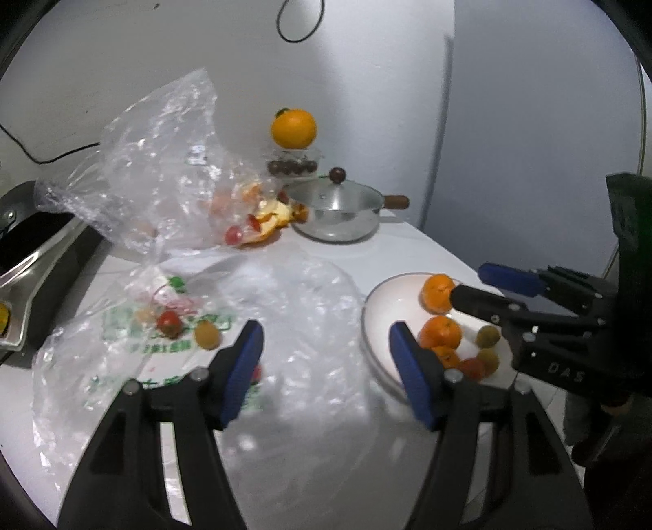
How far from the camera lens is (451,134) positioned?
0.482 meters

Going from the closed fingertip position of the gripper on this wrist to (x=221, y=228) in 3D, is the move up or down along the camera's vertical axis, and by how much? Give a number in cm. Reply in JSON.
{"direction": "up", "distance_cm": 8.3}

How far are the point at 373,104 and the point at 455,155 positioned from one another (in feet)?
0.924

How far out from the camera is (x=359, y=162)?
68.7 centimetres

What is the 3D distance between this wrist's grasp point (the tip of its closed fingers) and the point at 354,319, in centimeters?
9.2

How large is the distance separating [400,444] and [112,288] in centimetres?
31.6

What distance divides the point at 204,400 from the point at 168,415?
0.054 feet

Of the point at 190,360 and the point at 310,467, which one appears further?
the point at 190,360

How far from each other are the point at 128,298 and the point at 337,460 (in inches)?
9.78

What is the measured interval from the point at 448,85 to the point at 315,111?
51.6cm

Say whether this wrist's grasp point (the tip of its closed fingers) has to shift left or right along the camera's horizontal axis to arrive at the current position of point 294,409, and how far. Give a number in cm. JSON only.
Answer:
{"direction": "left", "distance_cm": 2.3}

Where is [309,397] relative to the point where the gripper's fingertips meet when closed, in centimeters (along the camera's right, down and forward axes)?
(-1.1, 7.1, 4.7)

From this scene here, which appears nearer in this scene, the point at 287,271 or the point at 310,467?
the point at 310,467

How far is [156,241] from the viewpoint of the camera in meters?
0.218

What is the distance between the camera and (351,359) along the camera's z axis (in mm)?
203

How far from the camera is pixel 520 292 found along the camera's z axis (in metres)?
0.153

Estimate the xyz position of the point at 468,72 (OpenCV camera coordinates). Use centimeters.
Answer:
(32.9, -43.5, 36.9)

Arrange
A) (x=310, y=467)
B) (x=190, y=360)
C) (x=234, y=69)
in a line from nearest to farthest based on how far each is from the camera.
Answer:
(x=310, y=467) < (x=190, y=360) < (x=234, y=69)

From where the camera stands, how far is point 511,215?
1.351 feet

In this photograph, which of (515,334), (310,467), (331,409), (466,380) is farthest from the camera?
(331,409)

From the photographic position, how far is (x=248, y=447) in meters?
0.139

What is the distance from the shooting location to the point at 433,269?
359mm

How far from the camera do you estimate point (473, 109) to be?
0.406m

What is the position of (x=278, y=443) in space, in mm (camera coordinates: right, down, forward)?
(-33, 131, 145)

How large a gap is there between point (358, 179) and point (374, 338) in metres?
0.598

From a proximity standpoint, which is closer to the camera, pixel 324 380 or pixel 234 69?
pixel 324 380

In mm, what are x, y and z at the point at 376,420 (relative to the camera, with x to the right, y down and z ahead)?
(41, 124, 166)
